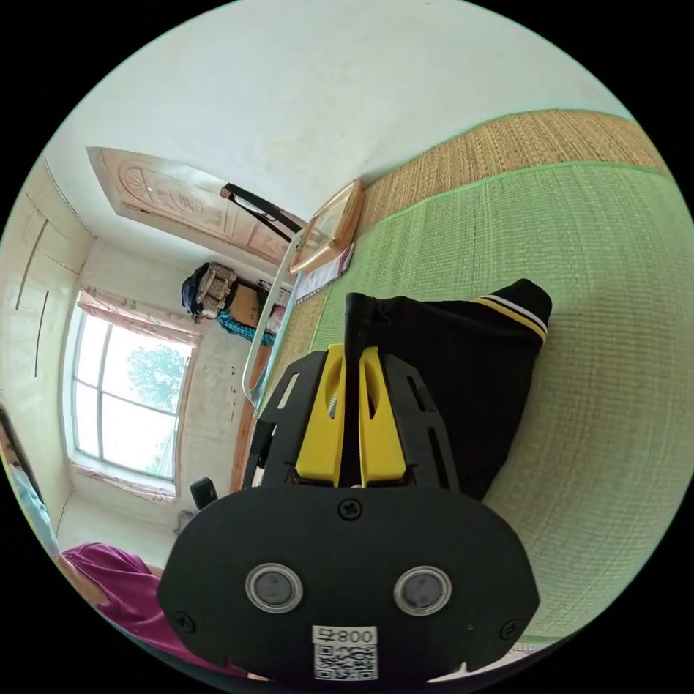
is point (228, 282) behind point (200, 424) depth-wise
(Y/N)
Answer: N
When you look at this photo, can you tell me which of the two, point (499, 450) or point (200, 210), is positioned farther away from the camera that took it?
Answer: point (200, 210)
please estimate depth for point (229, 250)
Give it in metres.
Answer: 1.63 meters
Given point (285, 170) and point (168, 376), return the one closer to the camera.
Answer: point (285, 170)
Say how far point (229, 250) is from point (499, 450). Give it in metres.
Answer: 2.19 meters
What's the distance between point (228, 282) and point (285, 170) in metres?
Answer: 1.57 meters
